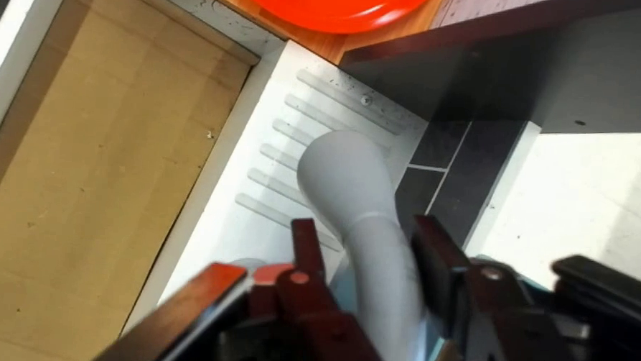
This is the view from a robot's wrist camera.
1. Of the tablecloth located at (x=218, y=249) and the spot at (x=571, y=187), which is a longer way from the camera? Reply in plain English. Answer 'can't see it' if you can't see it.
can't see it
